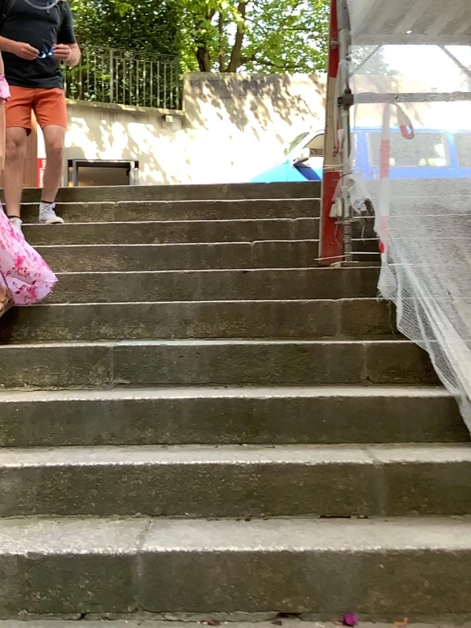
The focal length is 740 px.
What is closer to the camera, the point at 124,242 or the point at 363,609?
the point at 363,609

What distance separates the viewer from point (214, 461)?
91.7 inches

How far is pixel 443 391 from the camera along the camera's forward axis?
2.66m

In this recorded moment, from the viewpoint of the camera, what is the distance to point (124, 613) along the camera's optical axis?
195cm

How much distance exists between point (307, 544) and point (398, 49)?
2.01m

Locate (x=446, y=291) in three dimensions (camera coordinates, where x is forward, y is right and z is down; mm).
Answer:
(2550, 718, -79)

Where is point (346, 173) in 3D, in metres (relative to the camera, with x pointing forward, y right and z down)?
(3.81, 0.57, -0.72)

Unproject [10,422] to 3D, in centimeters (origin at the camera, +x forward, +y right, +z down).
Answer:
(264, -81, 39)

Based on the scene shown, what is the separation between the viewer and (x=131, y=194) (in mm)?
4841

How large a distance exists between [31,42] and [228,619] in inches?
135

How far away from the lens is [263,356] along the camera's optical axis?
3022 millimetres

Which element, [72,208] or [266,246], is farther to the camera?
[72,208]

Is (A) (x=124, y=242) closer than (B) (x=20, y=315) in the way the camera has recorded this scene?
No

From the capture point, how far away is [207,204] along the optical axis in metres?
4.64

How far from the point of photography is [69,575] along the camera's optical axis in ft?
6.51

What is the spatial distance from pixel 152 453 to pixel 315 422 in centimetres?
61

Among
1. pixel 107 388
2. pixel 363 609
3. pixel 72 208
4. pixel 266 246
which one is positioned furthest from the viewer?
pixel 72 208

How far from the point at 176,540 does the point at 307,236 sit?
245 centimetres

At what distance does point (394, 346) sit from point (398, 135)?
863 mm

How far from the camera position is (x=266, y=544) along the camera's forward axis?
6.49ft

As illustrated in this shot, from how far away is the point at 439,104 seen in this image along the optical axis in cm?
259

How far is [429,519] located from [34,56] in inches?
131

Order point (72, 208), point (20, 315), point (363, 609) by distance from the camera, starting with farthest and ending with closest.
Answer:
point (72, 208), point (20, 315), point (363, 609)
